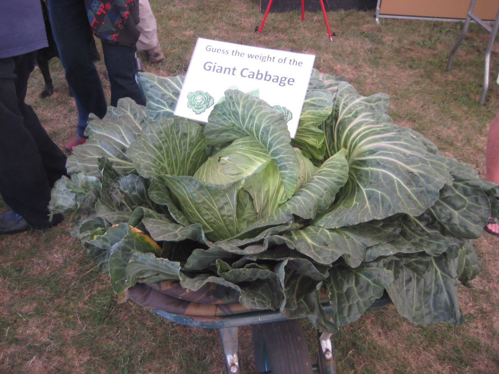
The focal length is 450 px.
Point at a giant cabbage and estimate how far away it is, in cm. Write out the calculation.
Location: (280, 202)
Edges: (64, 178), (479, 230)
Size in the image = √((479 - 64)² + (230 - 178)²) = 418 px
Physical size ≈ 93.5 cm
Distance from the camera = focal length × physical size / size in the image = 450 × 93.5 / 418 = 100.7 cm
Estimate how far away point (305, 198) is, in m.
0.98
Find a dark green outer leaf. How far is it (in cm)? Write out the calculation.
Location: (379, 163)
Edges: (338, 86), (411, 215)
Size in the image = √((411 - 338)² + (215 - 86)²) = 148 px
Physical size ≈ 33.4 cm
Distance from the camera = focal length × physical size / size in the image = 450 × 33.4 / 148 = 101.6 cm
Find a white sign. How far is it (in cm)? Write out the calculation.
Location: (244, 78)
Edges: (185, 78), (308, 78)
Size in the image = 308 - 185 = 123 px
Physical size ≈ 31.8 cm
Distance from the camera = focal length × physical size / size in the image = 450 × 31.8 / 123 = 116.3 cm
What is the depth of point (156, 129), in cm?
105.9
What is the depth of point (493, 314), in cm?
165.6
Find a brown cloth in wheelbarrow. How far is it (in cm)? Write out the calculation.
Location: (192, 299)
Edges: (128, 295), (327, 301)
Size in the image = √((327 - 128)² + (301 - 295)²) = 199 px
Physical size ≈ 41.2 cm
Distance from the camera = focal length × physical size / size in the image = 450 × 41.2 / 199 = 93.2 cm
